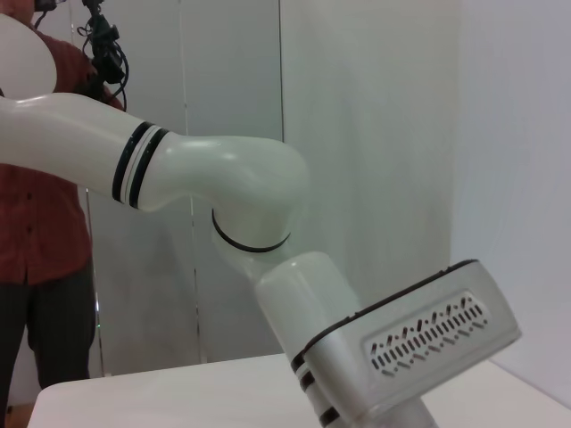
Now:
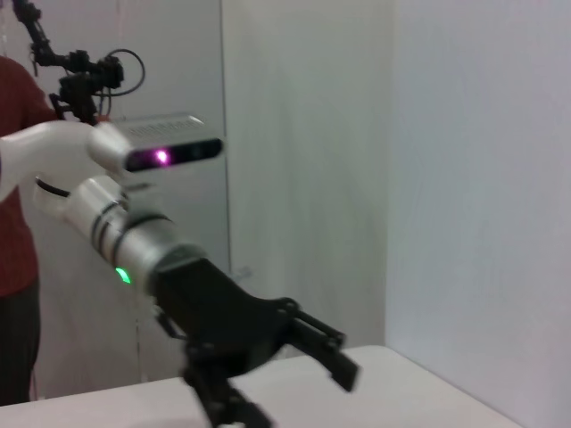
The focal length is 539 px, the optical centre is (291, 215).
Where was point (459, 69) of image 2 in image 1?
[530, 55]
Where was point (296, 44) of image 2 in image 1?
[356, 31]
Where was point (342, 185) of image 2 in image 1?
[401, 173]
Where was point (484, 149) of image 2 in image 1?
[555, 137]
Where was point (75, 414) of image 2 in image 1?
[147, 389]
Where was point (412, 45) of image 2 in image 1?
[480, 31]
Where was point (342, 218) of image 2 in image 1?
[401, 206]
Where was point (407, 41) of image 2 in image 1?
[475, 27]
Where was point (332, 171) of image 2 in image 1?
[391, 159]
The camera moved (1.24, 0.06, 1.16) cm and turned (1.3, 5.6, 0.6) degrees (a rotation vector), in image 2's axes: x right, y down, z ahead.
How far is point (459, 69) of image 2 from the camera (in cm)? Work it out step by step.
Same point in image 1: (530, 55)
Lens distortion: small
Corrected for the turn = (530, 55) rotated by (-1.3, -5.6, -0.6) degrees = (467, 72)
Shift in x = 467 - 459 = 8 px, too small to triangulate
Depth ≈ 66.7 cm
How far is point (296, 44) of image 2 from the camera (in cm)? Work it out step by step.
Same point in image 1: (356, 31)
Lens distortion: small
Corrected for the turn = (356, 31) rotated by (-1.3, -5.6, -0.6) degrees = (301, 45)
Shift in x = 301 - 296 = 5 px, too small to triangulate
Depth ≈ 136.1 cm
